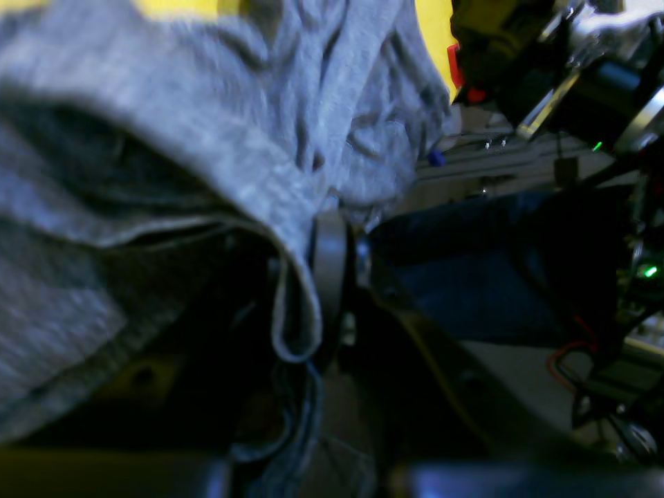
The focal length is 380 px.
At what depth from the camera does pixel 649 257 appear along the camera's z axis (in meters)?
0.277

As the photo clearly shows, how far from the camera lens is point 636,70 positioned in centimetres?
25.4

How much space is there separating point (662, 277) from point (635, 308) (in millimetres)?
28

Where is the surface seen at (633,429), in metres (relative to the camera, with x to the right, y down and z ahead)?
(0.226, 0.136, 0.288)

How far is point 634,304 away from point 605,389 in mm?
69

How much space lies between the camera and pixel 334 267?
0.095 m

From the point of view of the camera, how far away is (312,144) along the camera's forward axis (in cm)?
21.9

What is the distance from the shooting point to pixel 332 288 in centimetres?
9.5

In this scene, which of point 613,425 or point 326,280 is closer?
point 326,280

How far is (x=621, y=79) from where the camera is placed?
0.255m

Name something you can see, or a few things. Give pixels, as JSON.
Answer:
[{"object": "T-shirt", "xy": [72, 173]}]

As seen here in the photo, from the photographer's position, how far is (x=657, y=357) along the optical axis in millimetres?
280

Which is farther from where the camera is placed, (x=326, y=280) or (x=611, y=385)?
(x=611, y=385)

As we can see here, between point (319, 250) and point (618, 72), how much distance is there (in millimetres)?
275

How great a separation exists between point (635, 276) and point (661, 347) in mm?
54

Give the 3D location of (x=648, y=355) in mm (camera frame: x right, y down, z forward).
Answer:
(231, 78, 282)

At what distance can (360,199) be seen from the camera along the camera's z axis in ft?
0.952
